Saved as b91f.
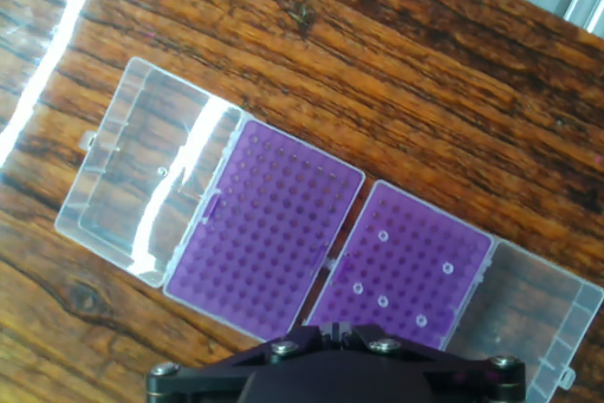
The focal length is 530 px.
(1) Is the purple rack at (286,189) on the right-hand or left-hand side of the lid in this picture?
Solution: Right.
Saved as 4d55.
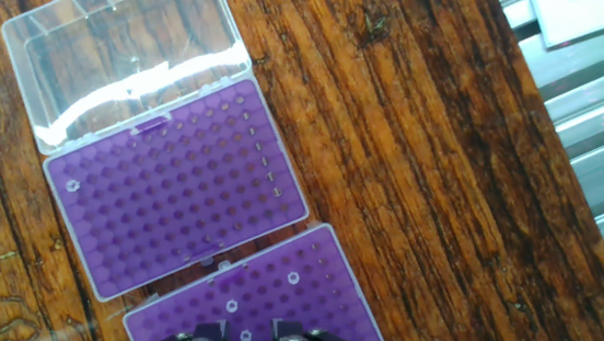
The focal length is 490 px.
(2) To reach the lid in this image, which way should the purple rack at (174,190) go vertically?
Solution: Up.
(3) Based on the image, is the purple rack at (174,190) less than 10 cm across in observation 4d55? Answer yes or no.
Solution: Yes.
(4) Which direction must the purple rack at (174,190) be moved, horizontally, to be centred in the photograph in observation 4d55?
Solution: Right.
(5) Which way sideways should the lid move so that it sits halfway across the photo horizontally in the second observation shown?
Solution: Right.
